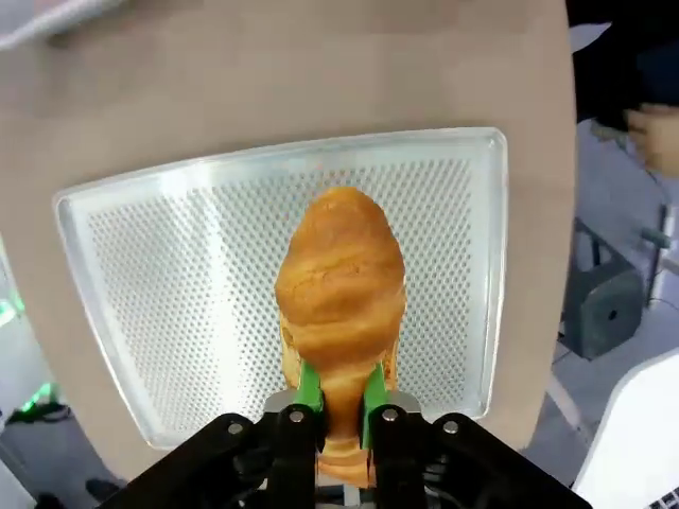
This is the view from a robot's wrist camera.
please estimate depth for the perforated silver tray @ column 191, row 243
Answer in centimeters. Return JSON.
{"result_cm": 31.9}
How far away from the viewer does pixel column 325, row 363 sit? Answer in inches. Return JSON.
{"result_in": 4.7}
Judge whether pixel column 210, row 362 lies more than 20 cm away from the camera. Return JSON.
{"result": true}
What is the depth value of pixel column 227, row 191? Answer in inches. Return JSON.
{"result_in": 12.0}
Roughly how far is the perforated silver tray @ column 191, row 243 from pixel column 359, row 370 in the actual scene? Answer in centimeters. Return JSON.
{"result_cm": 24.6}
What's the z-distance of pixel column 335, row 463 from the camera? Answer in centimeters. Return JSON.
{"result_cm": 13.0}
